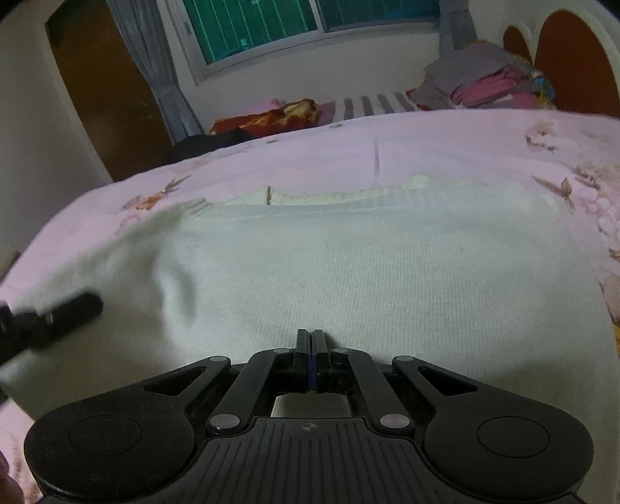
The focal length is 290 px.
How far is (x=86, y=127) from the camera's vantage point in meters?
1.652

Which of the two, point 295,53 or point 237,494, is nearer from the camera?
point 237,494

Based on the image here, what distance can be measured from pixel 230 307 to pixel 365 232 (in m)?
0.106

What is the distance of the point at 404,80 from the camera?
54.47 inches

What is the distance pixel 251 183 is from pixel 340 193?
0.113 m

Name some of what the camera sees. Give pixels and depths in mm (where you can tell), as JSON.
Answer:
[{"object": "pink flowered bed sheet", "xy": [445, 140], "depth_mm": 280}, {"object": "striped cloth", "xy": [371, 103], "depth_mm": 1333}, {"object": "white knitted garment", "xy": [368, 271], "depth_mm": 175}, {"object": "window", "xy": [310, 23]}]

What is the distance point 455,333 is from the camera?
0.429 feet

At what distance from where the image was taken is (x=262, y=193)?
0.921 feet

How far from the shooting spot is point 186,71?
56.61 inches

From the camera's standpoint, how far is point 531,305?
0.410ft

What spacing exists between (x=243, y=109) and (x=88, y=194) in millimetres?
1346

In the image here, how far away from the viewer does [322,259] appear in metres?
0.192

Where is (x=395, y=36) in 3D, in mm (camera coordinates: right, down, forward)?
(487, -1333, 1207)

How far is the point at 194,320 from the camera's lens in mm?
181

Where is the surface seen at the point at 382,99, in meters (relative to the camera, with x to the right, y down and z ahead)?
(0.397, -0.927, 1.354)

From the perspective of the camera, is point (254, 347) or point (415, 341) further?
point (254, 347)

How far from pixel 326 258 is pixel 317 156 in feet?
0.566

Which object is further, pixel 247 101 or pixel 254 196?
pixel 247 101
